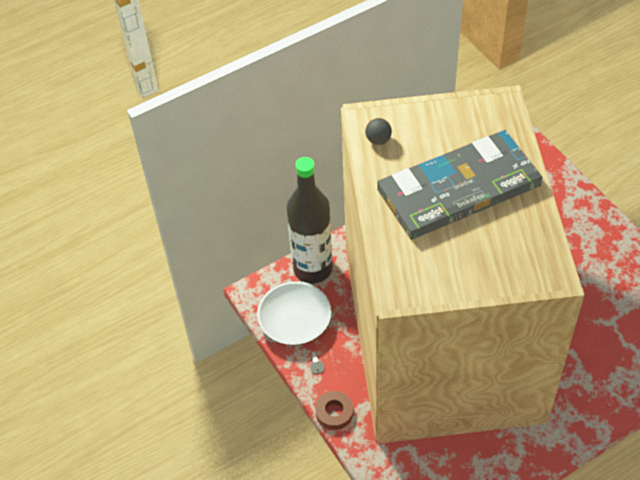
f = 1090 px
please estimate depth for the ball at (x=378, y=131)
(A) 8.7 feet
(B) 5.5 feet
B
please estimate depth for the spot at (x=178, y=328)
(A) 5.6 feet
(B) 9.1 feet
B
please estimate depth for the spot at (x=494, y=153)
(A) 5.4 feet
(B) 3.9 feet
A
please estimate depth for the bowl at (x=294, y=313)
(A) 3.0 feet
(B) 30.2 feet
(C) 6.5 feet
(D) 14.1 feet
C
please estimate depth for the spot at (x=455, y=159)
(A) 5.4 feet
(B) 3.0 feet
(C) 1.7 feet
A
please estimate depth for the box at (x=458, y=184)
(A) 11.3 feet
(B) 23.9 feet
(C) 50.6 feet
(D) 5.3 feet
D
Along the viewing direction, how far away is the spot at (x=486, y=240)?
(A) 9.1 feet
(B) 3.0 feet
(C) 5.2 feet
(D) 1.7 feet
C
